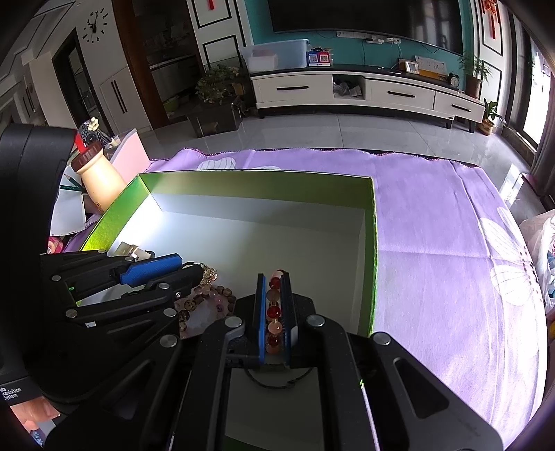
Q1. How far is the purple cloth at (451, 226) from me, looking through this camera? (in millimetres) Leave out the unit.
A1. 196

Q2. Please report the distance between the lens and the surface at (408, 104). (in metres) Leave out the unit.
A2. 1.216

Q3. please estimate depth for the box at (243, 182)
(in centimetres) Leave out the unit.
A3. 20.0

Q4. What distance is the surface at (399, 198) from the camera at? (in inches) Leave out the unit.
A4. 9.3

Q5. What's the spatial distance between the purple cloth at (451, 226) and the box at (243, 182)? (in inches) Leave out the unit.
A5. 9.9

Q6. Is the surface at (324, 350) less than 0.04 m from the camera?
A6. No.

